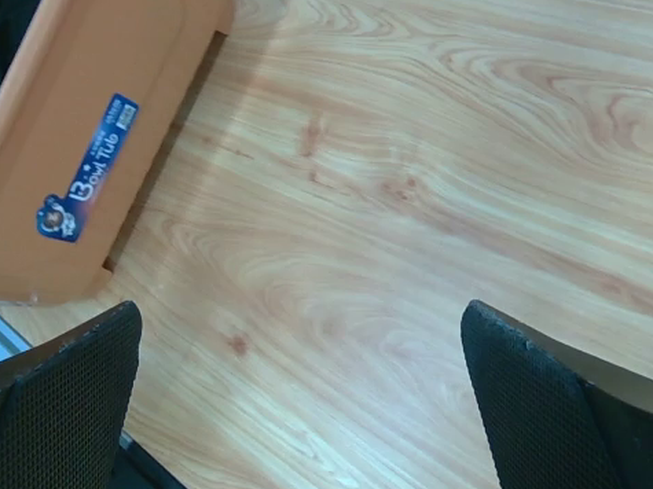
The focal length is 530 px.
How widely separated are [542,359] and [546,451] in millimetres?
17

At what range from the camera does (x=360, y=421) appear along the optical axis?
1.163 ft

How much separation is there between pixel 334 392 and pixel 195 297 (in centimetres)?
14.3

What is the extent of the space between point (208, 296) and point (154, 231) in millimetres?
86

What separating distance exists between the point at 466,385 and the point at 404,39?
251 millimetres

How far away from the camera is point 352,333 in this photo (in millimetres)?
370

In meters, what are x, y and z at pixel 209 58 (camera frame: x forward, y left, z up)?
(0.478, 0.106, 0.168)

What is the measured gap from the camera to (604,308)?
308mm

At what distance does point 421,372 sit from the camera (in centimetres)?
34.5

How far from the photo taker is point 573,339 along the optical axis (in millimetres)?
312

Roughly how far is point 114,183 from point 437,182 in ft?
0.835

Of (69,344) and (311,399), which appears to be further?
(311,399)

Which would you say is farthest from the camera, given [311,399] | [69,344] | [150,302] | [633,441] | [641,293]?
[150,302]

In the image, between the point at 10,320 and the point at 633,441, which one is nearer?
the point at 633,441

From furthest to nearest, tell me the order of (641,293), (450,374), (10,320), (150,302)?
(10,320), (150,302), (450,374), (641,293)

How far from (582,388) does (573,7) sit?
33.7 cm

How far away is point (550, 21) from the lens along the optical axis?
0.355 m

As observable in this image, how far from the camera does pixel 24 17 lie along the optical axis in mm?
448

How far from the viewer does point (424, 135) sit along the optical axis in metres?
0.376

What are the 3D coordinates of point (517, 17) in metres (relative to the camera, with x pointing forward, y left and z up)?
(0.365, -0.130, 0.155)

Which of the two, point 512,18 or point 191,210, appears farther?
point 191,210

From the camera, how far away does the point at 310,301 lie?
0.388 metres

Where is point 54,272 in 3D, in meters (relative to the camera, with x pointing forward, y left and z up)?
(0.411, 0.215, -0.022)
